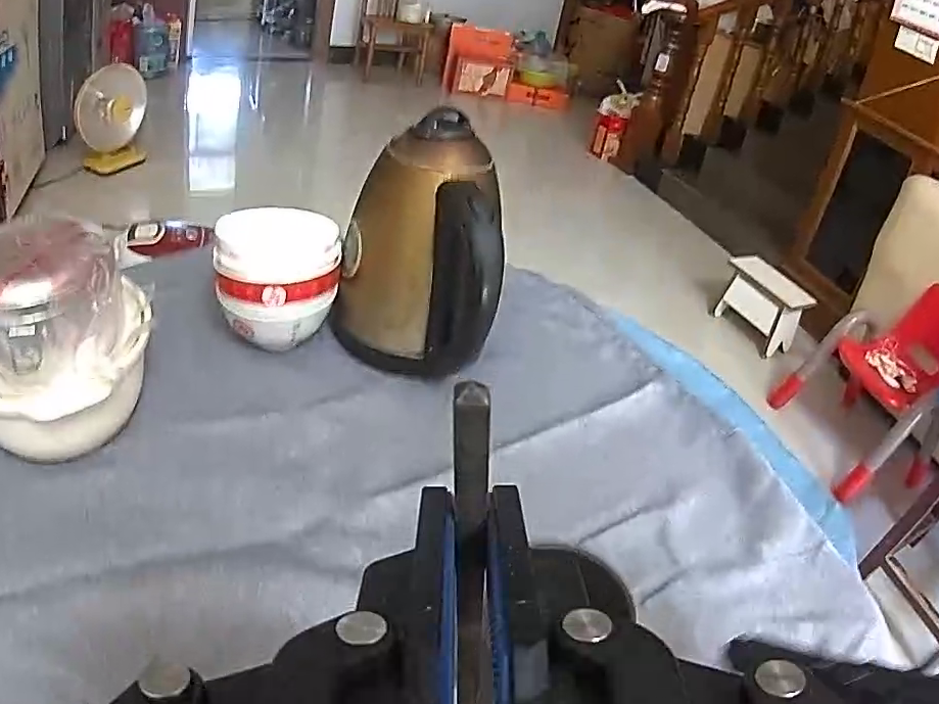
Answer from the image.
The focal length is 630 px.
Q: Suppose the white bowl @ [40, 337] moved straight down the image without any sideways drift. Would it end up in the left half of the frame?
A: yes
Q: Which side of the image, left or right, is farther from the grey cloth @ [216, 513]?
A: right
